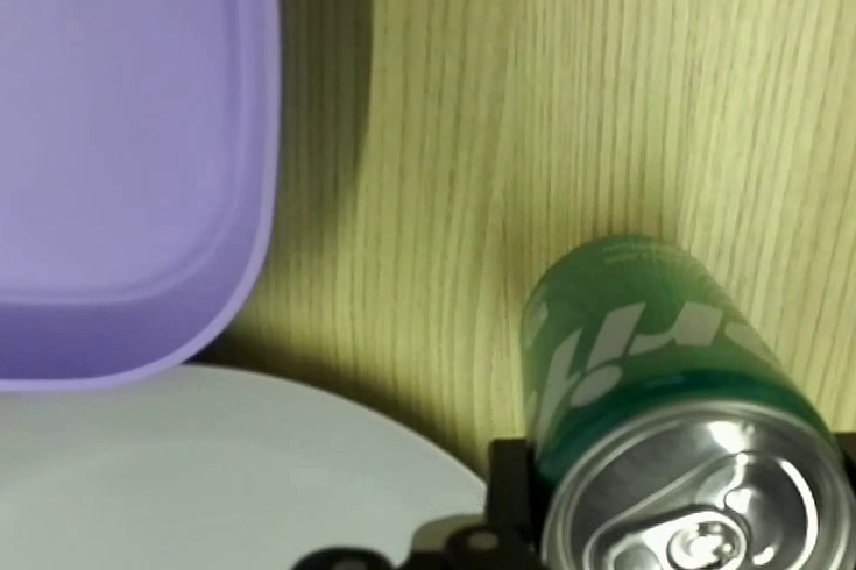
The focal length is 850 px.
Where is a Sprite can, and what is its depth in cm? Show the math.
Position in the image: (702, 526)
Opposite edges: (540, 475), (831, 439)
Apparent size = sqrt((831 - 540)^2 + (475 - 439)^2) = 293 px
Actual size: about 4.7 cm
Distance from the camera = focal length * actual size / apparent size = 850 * 4.7 / 293 = 13.6 cm
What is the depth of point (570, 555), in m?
0.140
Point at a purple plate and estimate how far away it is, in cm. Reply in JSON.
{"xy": [25, 130], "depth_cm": 23.0}
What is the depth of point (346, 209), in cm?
24.5
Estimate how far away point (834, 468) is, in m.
0.139
